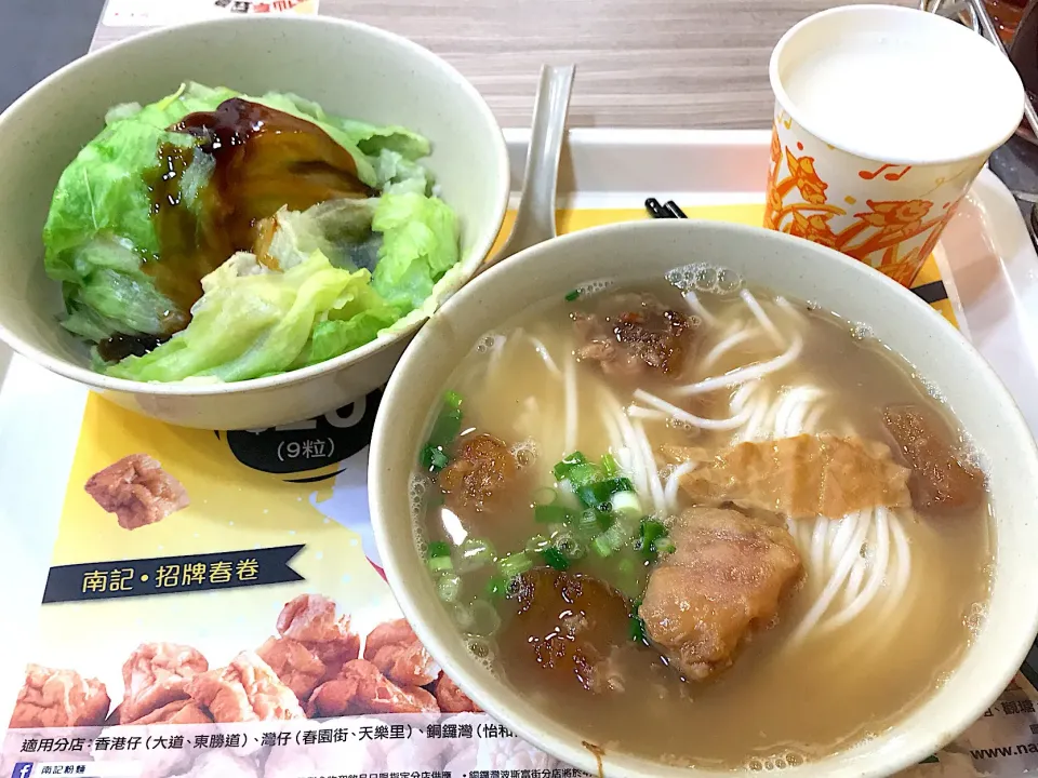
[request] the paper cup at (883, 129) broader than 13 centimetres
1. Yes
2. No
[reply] 2
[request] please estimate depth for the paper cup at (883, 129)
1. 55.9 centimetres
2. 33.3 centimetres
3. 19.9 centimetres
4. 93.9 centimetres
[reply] 2
